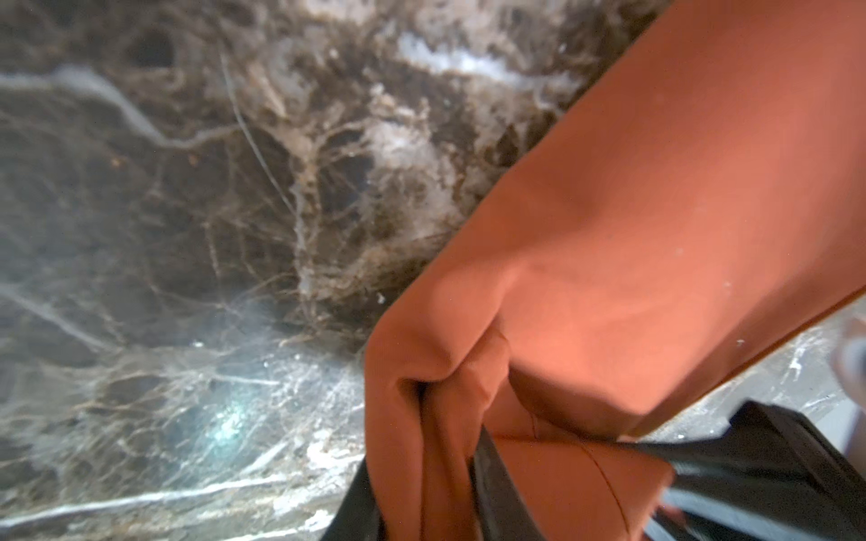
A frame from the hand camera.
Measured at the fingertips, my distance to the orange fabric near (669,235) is 93 millimetres.
